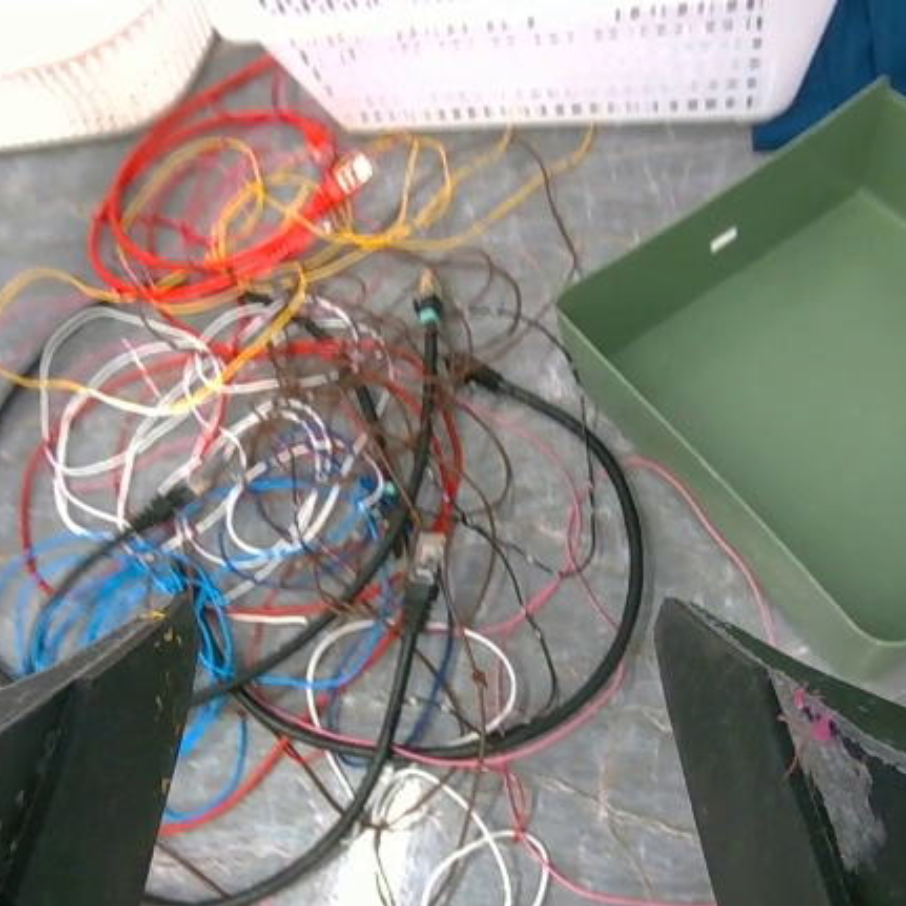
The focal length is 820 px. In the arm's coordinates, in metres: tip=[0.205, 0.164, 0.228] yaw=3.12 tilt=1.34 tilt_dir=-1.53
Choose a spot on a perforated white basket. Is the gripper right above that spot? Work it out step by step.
Perforated white basket: at (389, 64)
Spot straight below the gripper: (572, 785)
Gap right in the image ≈ -0.060 m
Gap up in the image ≈ 0.376 m
Image right, in the arm's axes = (cos(yaw), sin(yaw)) = (cos(3.12), sin(3.12)) = (-1.000, 0.022)
Image up, in the arm's axes = (-sin(yaw), cos(yaw)) = (-0.022, -1.000)
Move = gap right × image right + gap up × image up = -0.060 × (-1.000, 0.022) + 0.376 × (-0.022, -1.000) = (0.052, -0.377) m
Goal = tip + move = (0.205, 0.164) + (0.052, -0.377) = (0.257, -0.213) m
Distance to move = √(0.052² + (-0.377)²) = 0.381 m
Lined up (within 0.02 m)? 0.381 ≥ 0.02, so no
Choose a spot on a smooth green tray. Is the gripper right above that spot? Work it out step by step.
Smooth green tray: at (862, 347)
Spot straight below the gripper: (572, 785)
Gap right in the image ≈ 0.152 m
Gap up in the image ≈ 0.188 m
Image right, in the arm's axes = (cos(yaw), sin(yaw)) = (cos(3.12), sin(3.12)) = (-1.000, 0.022)
Image up, in the arm's axes = (-sin(yaw), cos(yaw)) = (-0.022, -1.000)
Move = gap right × image right + gap up × image up = 0.152 × (-1.000, 0.022) + 0.188 × (-0.022, -1.000) = (-0.156, -0.185) m
Goal = tip + move = (0.205, 0.164) + (-0.156, -0.185) = (0.049, -0.021) m
Distance to move = √((-0.156)² + (-0.185)²) = 0.242 m
Lined up (within 0.02 m)? 0.242 ≥ 0.02, so no
